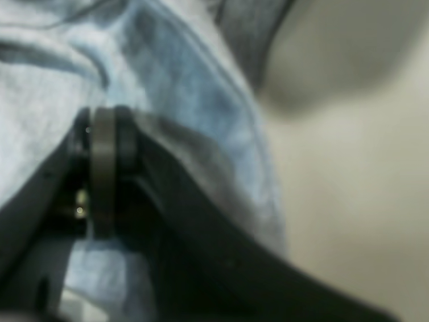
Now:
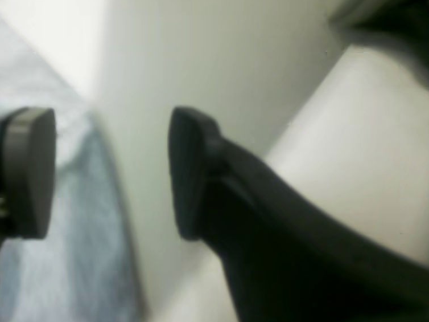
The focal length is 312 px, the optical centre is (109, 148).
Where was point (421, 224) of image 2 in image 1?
out of view
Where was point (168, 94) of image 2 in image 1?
out of view
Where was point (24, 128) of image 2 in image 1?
moved
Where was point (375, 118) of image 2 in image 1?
out of view
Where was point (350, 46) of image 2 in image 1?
out of view
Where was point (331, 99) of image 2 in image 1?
out of view
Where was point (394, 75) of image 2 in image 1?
out of view
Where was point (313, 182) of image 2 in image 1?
out of view
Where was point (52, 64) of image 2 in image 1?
out of view
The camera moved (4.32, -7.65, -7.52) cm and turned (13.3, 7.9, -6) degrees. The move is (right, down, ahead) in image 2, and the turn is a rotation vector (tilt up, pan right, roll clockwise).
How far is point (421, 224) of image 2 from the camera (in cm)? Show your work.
Same point in image 1: out of view, so can't triangulate
Estimated depth ≈ 19.6 cm
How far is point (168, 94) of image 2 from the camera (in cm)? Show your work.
Same point in image 1: out of view, so can't triangulate
Estimated depth ≈ 22.6 cm
